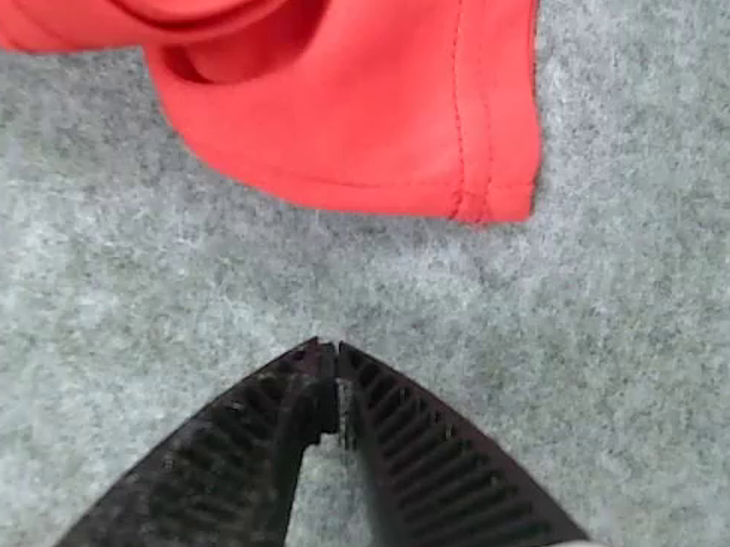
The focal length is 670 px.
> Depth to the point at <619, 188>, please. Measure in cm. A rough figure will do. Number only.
15
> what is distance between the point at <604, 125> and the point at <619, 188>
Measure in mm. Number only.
14
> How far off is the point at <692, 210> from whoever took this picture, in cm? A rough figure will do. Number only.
15
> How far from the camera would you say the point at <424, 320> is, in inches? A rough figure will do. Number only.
5
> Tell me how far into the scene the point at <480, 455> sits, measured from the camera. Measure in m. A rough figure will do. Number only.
0.10
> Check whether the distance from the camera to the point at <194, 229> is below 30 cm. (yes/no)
Yes
